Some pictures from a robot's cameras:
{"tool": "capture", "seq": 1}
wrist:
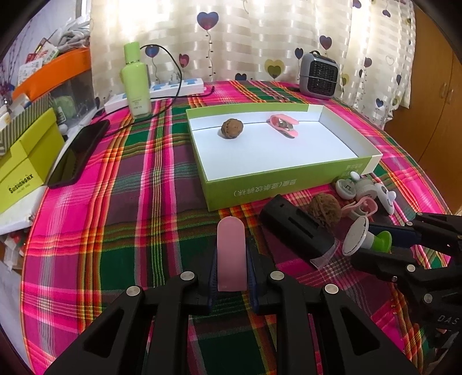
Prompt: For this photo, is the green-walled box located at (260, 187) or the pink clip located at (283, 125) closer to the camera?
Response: The green-walled box

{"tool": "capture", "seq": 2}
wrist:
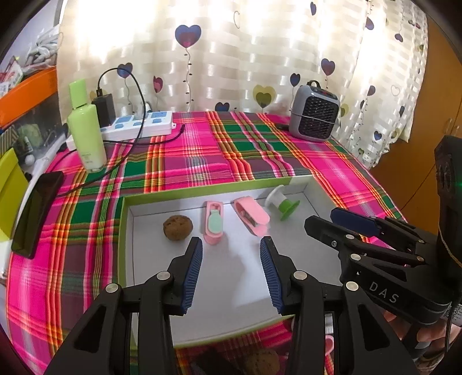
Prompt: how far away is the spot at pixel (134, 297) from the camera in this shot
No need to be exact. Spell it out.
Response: Six centimetres

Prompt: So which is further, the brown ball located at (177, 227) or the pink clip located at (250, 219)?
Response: The pink clip

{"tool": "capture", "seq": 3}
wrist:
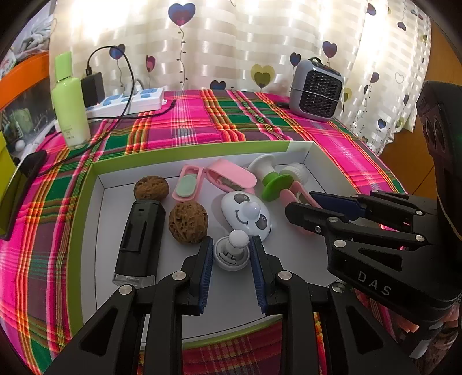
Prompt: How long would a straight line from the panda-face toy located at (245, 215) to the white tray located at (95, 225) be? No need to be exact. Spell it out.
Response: Thirteen centimetres

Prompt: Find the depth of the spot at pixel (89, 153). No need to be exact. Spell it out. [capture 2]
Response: Twenty centimetres

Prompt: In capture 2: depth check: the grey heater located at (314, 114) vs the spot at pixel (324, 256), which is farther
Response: The grey heater located at (314, 114)

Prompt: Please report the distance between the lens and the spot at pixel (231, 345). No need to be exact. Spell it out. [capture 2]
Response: Eleven centimetres

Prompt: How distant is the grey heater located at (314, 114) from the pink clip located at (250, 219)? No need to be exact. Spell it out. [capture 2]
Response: Thirty centimetres

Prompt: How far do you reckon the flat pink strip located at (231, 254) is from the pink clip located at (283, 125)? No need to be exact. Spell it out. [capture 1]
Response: Twenty-one centimetres

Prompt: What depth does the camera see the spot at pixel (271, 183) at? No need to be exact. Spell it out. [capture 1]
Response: Fifteen centimetres

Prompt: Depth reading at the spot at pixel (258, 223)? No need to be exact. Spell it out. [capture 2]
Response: Eighteen centimetres

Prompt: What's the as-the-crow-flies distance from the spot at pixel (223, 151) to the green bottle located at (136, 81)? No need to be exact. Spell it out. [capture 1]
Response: Twenty-two centimetres

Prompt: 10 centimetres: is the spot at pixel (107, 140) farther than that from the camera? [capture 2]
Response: Yes

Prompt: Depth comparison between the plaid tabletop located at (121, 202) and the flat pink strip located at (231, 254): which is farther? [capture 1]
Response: The plaid tabletop

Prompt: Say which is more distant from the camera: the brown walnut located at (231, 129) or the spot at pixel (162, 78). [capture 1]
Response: The spot at pixel (162, 78)

